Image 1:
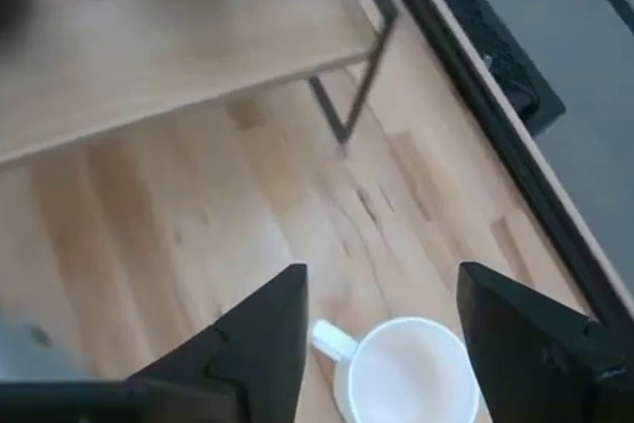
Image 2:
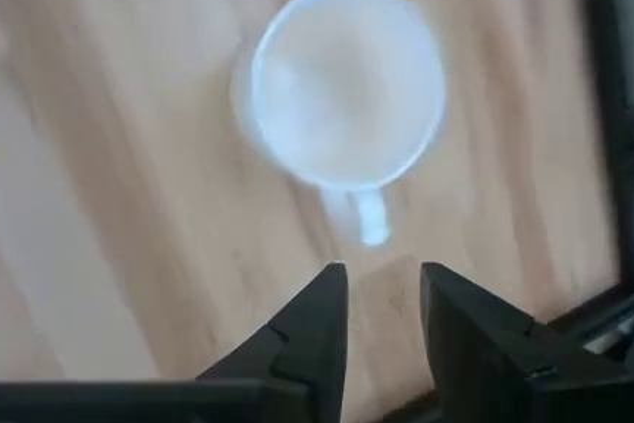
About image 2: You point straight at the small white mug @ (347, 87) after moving 0.5 centimeters left and 1.7 centimeters up.
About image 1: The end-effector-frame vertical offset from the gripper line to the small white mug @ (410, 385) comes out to 19.2 centimeters down.
